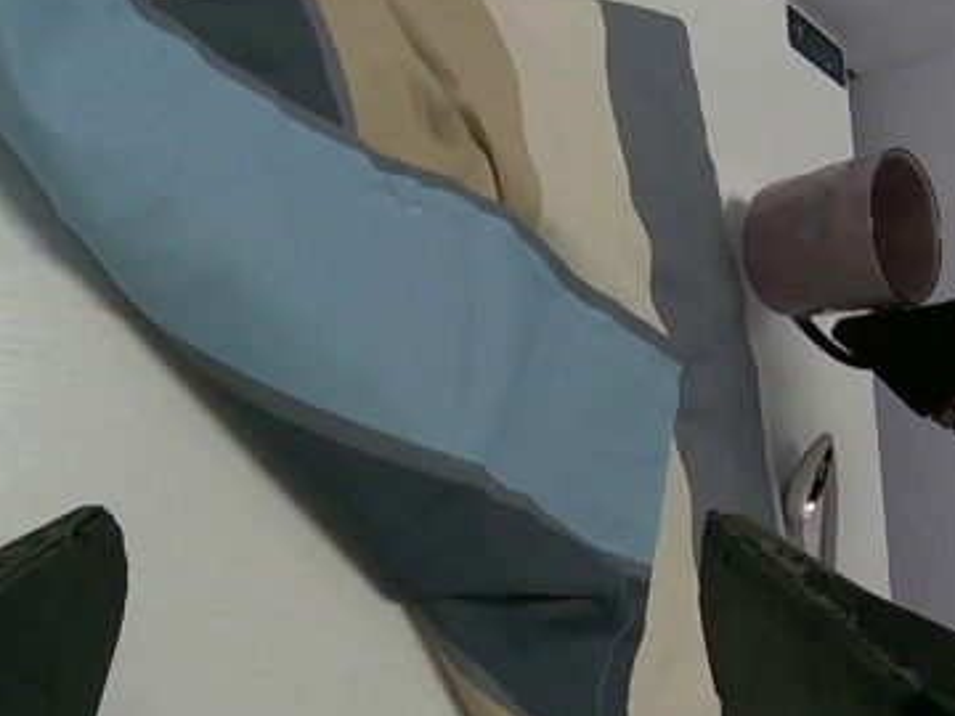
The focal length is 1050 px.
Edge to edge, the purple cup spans 3 inches.
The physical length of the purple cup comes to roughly 5 inches.
